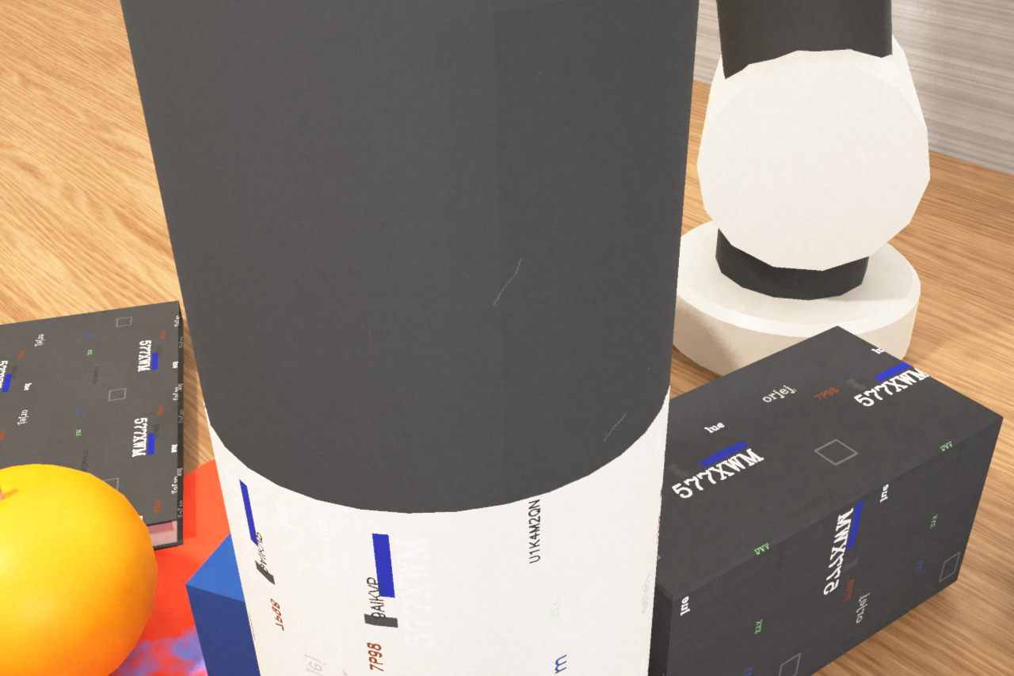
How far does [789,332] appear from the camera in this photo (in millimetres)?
444

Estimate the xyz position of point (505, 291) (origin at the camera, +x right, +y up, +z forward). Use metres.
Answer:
(0.000, 0.006, 0.148)

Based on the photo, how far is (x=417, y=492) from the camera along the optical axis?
16.5 cm

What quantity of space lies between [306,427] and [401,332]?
0.082 feet

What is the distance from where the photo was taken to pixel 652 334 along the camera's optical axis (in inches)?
6.82

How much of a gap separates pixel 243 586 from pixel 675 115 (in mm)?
123

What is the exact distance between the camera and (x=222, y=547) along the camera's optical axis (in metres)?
0.319

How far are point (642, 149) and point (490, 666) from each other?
9.5cm

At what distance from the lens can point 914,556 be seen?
334 millimetres

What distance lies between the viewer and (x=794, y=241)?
43.2 cm

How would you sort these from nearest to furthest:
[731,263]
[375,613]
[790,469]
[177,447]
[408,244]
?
[408,244] < [375,613] < [790,469] < [177,447] < [731,263]

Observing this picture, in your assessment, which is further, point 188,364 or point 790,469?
point 188,364

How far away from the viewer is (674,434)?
321mm

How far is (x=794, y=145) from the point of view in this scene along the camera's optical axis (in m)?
0.411

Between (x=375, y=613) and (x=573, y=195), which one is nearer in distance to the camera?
(x=573, y=195)

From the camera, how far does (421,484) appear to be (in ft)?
0.538

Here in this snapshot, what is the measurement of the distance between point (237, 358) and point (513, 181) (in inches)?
2.13

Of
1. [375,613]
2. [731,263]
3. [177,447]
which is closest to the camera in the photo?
[375,613]

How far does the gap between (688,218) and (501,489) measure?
46.4cm

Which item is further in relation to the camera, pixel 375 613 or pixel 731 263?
pixel 731 263

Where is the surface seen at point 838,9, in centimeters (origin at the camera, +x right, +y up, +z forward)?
(12.4, 12.3, 39.8)

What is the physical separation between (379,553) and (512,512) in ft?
0.075

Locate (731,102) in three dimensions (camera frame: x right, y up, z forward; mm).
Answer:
(86, 90, 408)
